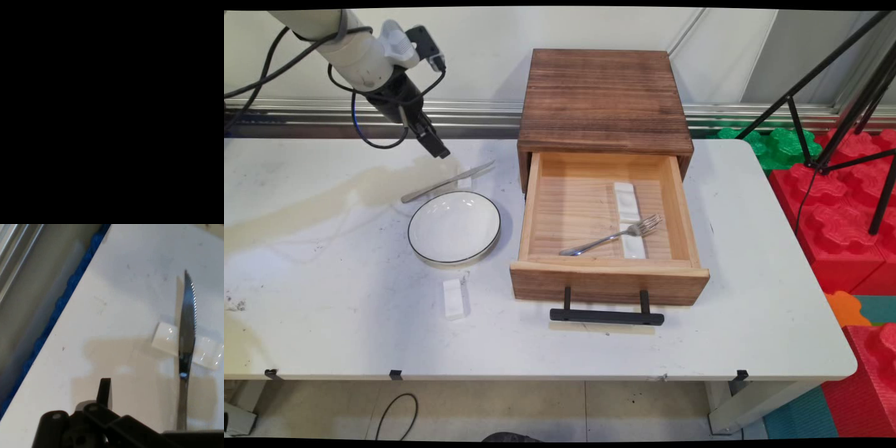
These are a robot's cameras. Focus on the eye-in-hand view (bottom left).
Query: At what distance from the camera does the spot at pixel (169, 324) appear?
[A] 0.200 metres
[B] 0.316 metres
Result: [B] 0.316 metres
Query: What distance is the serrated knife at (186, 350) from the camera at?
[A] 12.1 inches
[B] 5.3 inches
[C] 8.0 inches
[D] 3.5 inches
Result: [A] 12.1 inches
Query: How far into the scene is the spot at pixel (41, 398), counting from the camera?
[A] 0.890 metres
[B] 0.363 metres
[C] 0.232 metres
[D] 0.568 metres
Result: [B] 0.363 metres
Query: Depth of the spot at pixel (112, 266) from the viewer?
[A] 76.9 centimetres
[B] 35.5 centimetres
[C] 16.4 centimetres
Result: [B] 35.5 centimetres
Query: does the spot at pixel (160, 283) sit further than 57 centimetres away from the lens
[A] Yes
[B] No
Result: [B] No
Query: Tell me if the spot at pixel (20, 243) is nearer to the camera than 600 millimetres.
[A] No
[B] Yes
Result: [B] Yes
